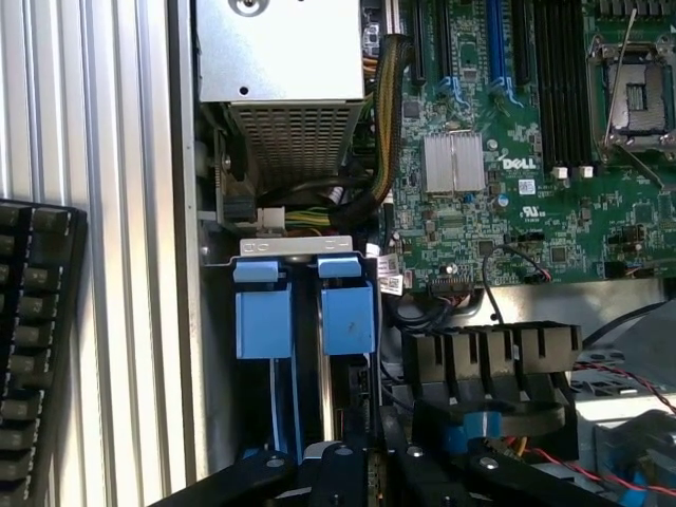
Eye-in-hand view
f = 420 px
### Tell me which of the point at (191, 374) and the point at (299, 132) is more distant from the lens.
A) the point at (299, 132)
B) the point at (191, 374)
A)

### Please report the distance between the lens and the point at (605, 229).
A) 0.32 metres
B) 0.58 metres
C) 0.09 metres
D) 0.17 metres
A)

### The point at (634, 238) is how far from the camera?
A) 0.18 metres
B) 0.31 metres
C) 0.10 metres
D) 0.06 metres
B)

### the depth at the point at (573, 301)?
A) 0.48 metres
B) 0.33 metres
B)

